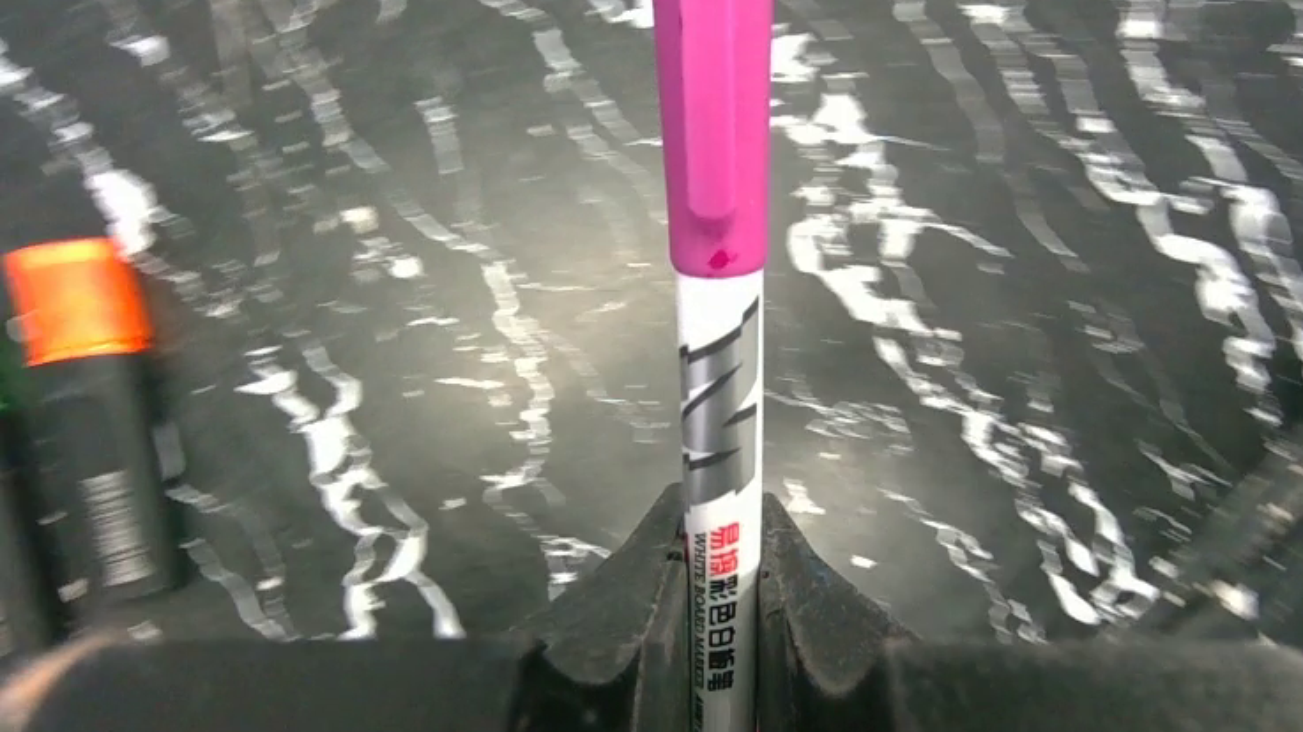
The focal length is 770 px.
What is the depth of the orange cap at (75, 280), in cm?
22.6
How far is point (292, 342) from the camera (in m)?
0.249
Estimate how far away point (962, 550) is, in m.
0.306
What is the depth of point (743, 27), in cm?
6.5
